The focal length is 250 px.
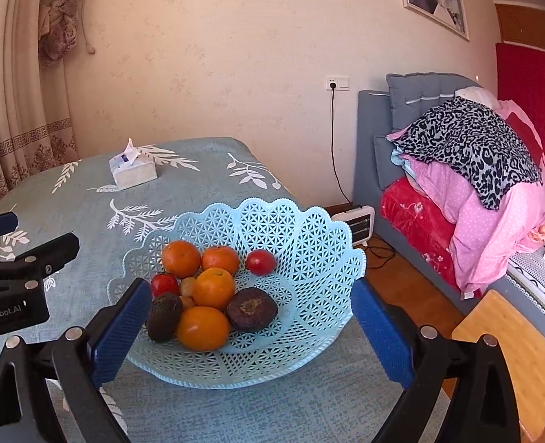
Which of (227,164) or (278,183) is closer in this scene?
(278,183)

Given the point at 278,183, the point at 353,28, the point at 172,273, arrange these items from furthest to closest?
the point at 353,28 > the point at 278,183 > the point at 172,273

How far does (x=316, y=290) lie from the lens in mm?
218

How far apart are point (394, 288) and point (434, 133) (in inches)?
36.52

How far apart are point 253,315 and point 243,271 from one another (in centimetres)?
8.3

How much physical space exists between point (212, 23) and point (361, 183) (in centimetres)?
140.7

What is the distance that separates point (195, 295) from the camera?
0.672 feet

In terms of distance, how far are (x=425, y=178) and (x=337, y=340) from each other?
132.5 cm

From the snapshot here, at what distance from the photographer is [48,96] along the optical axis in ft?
2.527

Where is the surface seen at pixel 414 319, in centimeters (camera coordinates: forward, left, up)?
(99.0, -68.6, -46.7)

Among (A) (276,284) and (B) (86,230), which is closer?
(A) (276,284)

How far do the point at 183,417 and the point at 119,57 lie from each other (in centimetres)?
145.5

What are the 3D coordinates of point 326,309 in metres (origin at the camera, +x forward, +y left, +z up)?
(0.189, -0.044, -0.070)

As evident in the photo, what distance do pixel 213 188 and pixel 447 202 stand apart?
3.804 feet

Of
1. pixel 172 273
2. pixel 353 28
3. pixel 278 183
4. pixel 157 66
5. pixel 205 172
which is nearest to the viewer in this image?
pixel 172 273

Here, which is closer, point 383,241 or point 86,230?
point 86,230

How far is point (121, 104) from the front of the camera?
104.6cm

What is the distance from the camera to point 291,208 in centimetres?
27.4

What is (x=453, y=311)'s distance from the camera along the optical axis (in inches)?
38.35

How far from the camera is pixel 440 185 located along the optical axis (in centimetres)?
109.0

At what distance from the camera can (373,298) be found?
9.3cm

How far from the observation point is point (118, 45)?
0.874 meters

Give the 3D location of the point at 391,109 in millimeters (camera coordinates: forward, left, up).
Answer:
(1416, -810, 724)
